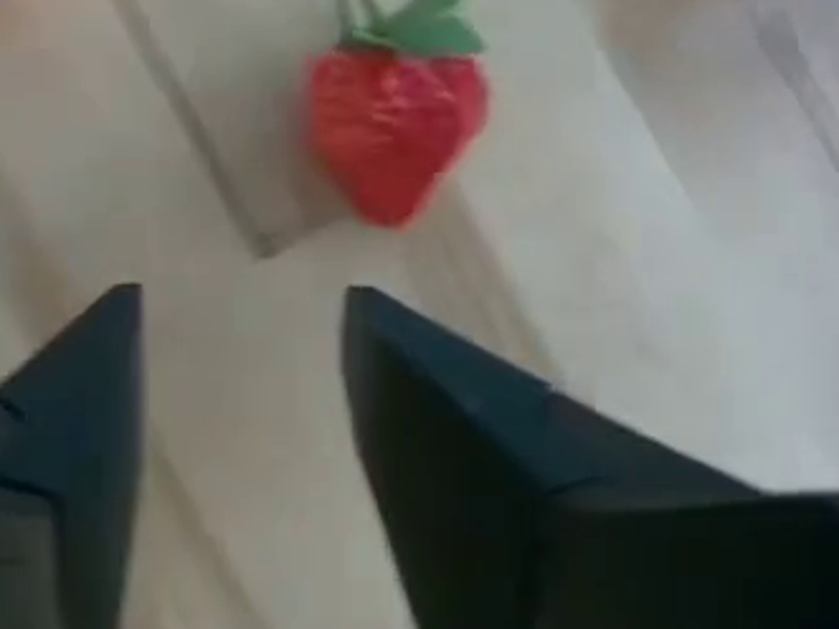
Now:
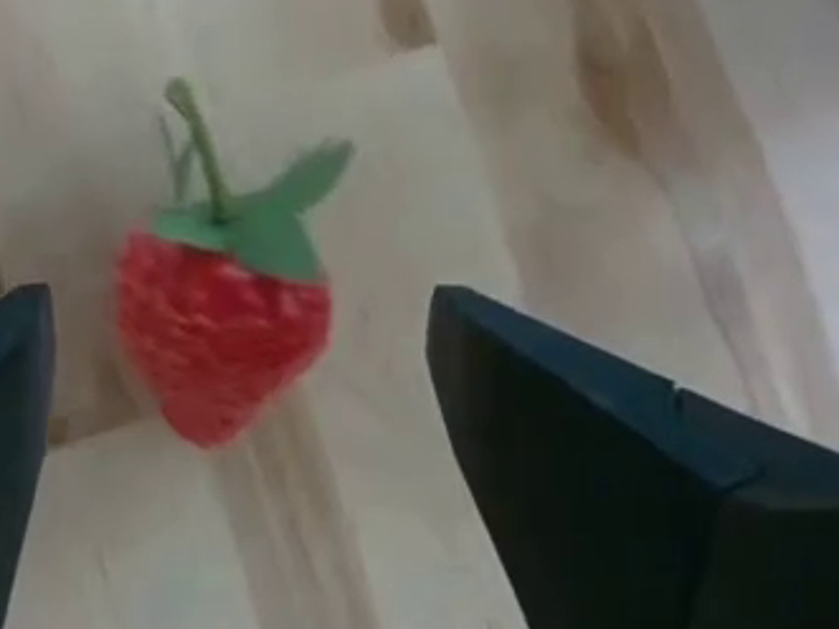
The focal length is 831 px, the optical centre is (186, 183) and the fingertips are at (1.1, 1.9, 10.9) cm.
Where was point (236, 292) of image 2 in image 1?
[417, 75]
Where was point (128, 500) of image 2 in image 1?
[338, 288]
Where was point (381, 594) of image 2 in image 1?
[551, 335]
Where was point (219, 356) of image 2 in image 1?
[409, 134]
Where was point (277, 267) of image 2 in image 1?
[444, 50]
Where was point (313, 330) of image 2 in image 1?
[477, 100]
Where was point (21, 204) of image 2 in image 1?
[206, 66]
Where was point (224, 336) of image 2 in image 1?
[411, 116]
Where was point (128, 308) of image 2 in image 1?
[326, 113]
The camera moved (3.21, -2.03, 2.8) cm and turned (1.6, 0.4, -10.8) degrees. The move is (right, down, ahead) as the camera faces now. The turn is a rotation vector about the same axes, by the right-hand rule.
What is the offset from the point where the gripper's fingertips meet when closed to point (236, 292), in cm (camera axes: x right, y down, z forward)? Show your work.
Match in image 1: (417, 75)
Lens distortion: small
With the camera's turn undone = (417, 75) rotated by (-1.6, -0.4, 10.8) degrees = (424, 143)
Shift in x = 424 - 236 = 188 px
Pixels from centre = 424 - 186 = 238 px
Depth = (focal length * move right - pixels from centre * move ahead) / shift = (831 * 3.21 - 238 * 2.8) / 188 = (2667.51 - 666.4) / 188 = 2001.11 / 188 = 10.6 cm
Right of the camera = (x - centre x) * depth / focal length = (236 - 186) * 10.6 / 831 = 0.6 cm
Down from the camera = (y - centre y) * depth / focal length = (292 - 183) * 10.6 / 831 = 1.4 cm
Offset = (right, down, depth) - fingertips = (0.6, 1.4, 10.6) - (1.1, 1.9, 10.9) = (-0.5, -0.5, -0.3) cm
Between the fingers? yes
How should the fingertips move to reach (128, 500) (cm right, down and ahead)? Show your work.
Match in image 1: (338, 288)
Lens distortion: small
With the camera's turn undone = (338, 288) rotated by (-1.6, -0.4, 10.8) degrees = (308, 338)
Shift in x = 308 - 128 = 180 px
Pixels from centre = 308 - 186 = 122 px
Depth = (focal length * move right - pixels from centre * move ahead) / shift = (831 * 3.21 - 122 * 2.8) / 180 = (2667.51 - 341.6) / 180 = 2325.91 / 180 = 12.9 cm
Right of the camera = (x - centre x) * depth / focal length = (128 - 186) * 12.9 / 831 = -0.9 cm
Down from the camera = (y - centre y) * depth / focal length = (500 - 183) * 12.9 / 831 = 4.9 cm
Offset = (right, down, depth) - fingertips = (-0.9, 4.9, 12.9) - (1.1, 1.9, 10.9) = (-2.0, 3.0, 2.0) cm
Between the fingers? no
